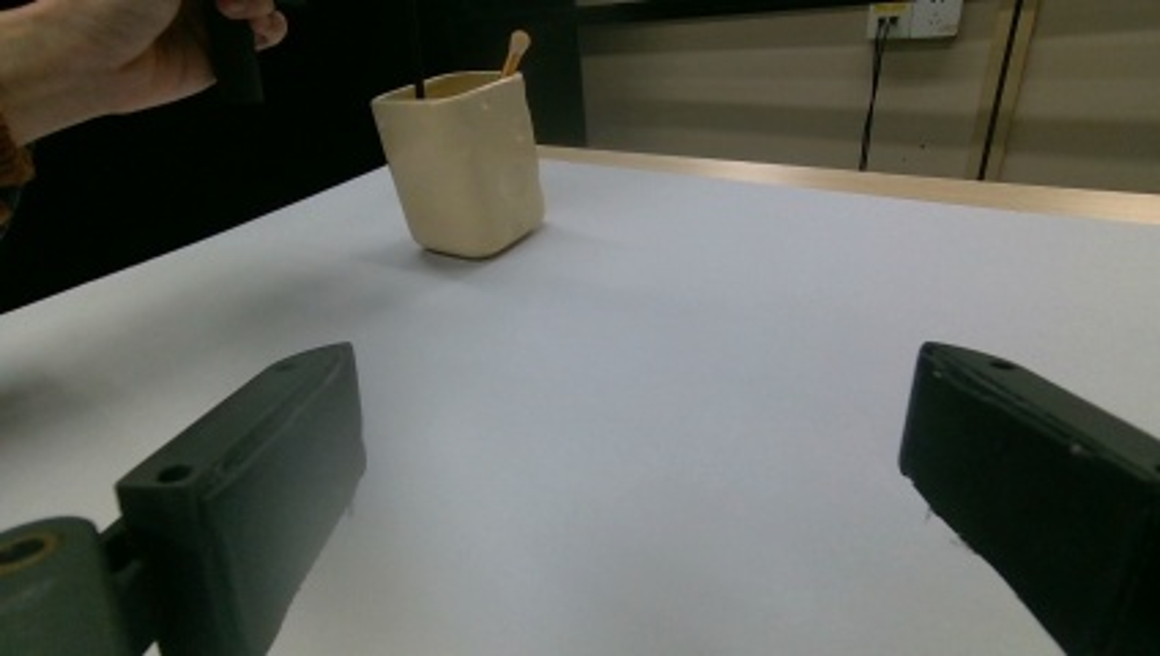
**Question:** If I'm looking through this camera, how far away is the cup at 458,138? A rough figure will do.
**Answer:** 36 centimetres

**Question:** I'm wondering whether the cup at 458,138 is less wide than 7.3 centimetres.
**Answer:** no

